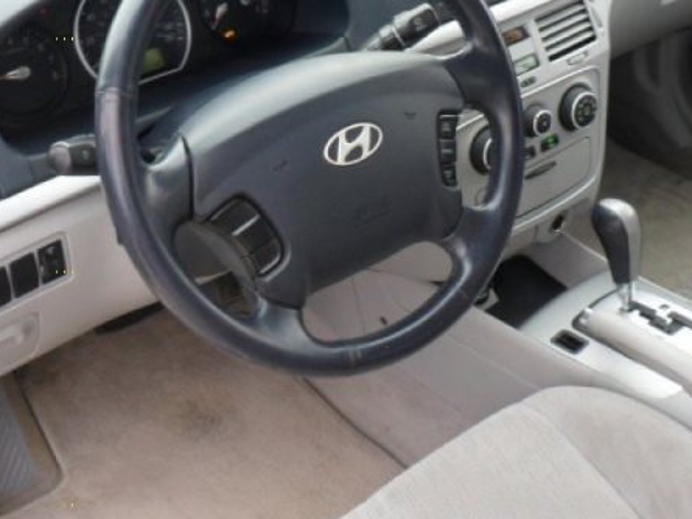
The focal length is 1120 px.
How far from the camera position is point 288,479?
2047 mm

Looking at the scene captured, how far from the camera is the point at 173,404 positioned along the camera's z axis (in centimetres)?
218

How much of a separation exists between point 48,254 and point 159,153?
32 centimetres

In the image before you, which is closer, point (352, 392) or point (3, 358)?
point (3, 358)

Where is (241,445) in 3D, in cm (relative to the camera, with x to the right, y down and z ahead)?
(-19, 35, 211)

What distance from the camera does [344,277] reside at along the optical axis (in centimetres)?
130

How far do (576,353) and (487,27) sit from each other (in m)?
0.57

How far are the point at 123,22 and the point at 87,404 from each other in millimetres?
1224

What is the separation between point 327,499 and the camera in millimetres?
2006

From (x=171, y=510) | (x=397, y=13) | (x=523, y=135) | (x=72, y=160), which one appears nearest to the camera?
(x=72, y=160)

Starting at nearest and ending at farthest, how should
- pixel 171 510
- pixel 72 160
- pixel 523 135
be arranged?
pixel 72 160
pixel 523 135
pixel 171 510

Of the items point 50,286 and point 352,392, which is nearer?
point 50,286

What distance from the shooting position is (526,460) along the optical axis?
1312 millimetres

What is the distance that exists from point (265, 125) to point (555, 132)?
82 cm

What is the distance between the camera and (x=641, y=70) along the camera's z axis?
271cm

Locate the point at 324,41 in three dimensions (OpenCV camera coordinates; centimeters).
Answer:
(-3, -31, 160)

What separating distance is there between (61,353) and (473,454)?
1138mm

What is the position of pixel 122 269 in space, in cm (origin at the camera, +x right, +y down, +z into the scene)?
(-31, 1, 154)

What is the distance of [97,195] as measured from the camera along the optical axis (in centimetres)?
144

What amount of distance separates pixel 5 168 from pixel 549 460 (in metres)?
0.73

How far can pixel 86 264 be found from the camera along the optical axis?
4.89 ft

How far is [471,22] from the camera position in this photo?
1325mm

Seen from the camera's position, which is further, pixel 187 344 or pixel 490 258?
pixel 187 344
